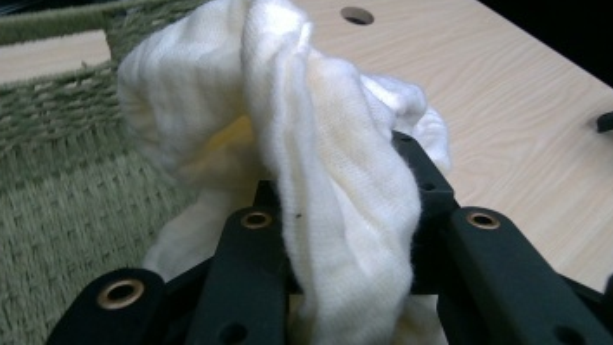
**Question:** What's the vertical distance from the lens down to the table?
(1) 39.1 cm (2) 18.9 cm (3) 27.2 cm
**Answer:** (3) 27.2 cm

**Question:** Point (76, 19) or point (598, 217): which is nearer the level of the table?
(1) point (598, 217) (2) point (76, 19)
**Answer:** (1) point (598, 217)

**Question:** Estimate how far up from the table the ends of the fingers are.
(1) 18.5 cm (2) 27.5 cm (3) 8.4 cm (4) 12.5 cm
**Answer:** (1) 18.5 cm

